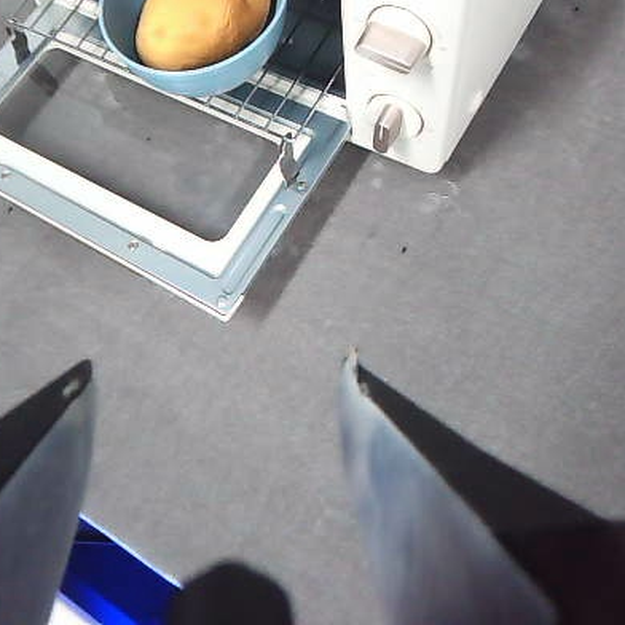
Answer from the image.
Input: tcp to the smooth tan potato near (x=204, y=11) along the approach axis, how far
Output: Roughly 33.6cm
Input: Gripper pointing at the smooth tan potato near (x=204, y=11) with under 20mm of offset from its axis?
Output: No
